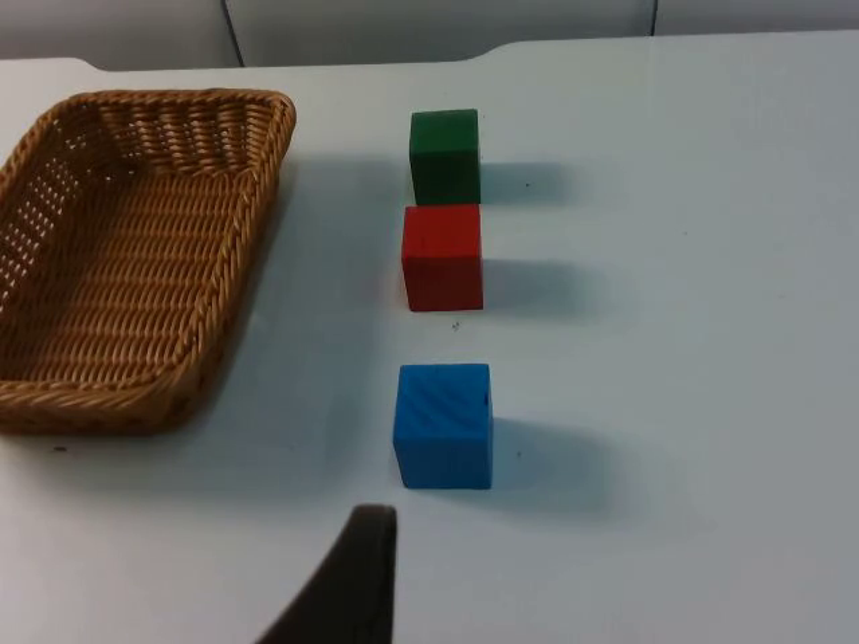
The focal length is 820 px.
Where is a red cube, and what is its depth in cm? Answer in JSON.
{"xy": [443, 256], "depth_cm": 50.2}
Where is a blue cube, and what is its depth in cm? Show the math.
Position in the image: (443, 424)
Endpoints: (442, 365), (442, 489)
Apparent span = 489 - 365 = 124 px
Actual span ≈ 6.9 cm
Distance from the camera = focal length × actual span / apparent span = 820 × 6.9 / 124 = 45.6 cm
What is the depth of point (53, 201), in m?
0.608
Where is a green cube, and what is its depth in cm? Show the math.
Position in the image: (443, 157)
Endpoints: (409, 158), (478, 156)
Apparent span = √((478 - 409)² + (158 - 156)²) = 69 px
Actual span ≈ 4.7 cm
Distance from the camera = focal length × actual span / apparent span = 820 × 4.7 / 69 = 55.9 cm
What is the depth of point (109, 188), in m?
0.654
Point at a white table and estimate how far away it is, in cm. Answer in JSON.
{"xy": [698, 337], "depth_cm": 51.0}
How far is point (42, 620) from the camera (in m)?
0.424
